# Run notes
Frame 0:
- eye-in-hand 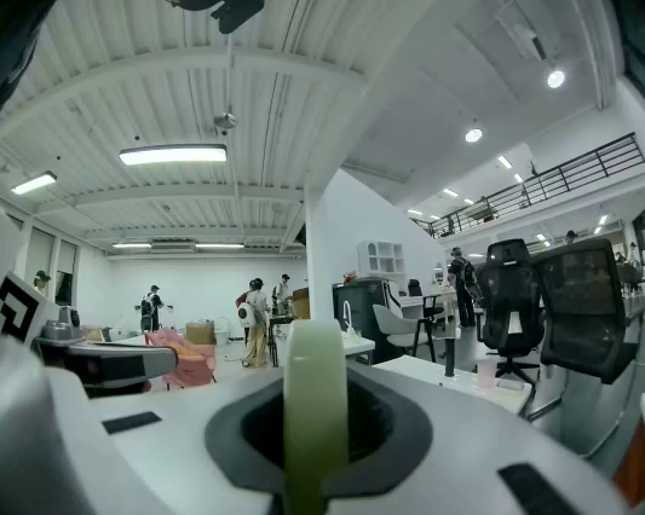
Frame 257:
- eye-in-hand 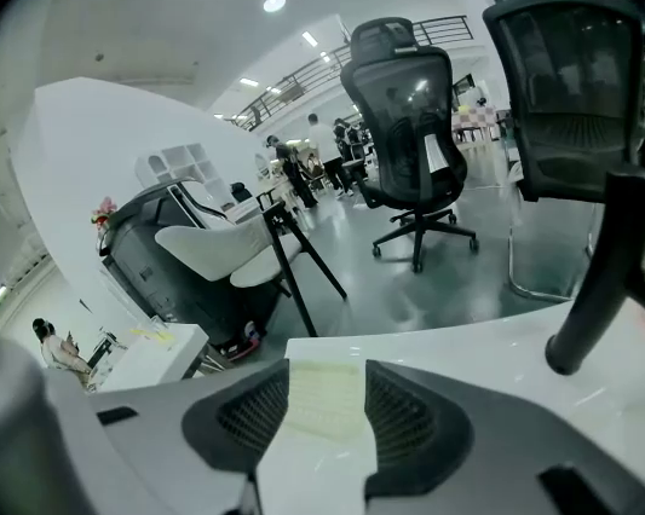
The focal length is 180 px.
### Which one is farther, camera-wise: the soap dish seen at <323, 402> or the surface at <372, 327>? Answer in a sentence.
The surface at <372, 327> is more distant.

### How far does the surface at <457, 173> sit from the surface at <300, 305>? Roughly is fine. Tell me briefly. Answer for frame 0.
Somewhere around 6.7 m.

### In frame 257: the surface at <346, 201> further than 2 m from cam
yes

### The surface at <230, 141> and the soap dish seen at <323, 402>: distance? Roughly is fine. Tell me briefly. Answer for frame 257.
Looks like 4.0 m.

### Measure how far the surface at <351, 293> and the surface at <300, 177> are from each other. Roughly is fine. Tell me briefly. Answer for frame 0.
1.8 m or so.

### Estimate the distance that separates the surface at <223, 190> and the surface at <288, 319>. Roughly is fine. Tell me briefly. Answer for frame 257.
Around 2.4 m.

